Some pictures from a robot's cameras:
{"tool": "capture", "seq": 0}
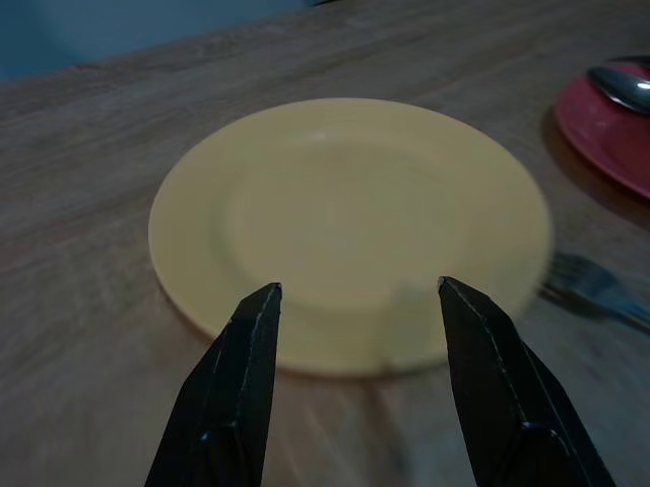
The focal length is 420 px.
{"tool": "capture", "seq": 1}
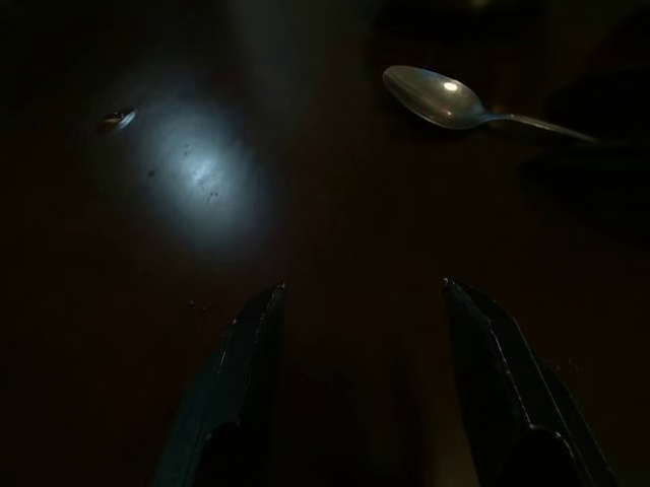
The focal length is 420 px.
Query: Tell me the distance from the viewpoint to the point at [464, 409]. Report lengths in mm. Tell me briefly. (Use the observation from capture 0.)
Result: Around 88 mm.
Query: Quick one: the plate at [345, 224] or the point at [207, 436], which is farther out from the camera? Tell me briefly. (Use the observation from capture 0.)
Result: My answer is the plate at [345, 224].
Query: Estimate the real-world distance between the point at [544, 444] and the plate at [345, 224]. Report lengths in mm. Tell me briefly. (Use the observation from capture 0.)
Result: It comes to 173 mm.
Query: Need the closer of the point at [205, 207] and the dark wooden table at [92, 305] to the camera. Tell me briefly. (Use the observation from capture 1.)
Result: Should be the dark wooden table at [92, 305].
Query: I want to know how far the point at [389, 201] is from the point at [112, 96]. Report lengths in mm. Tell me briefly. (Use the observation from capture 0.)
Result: Looks like 251 mm.
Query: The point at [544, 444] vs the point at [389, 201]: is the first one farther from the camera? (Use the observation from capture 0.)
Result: nope
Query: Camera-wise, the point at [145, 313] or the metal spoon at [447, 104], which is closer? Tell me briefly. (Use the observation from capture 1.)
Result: The point at [145, 313] is in front.
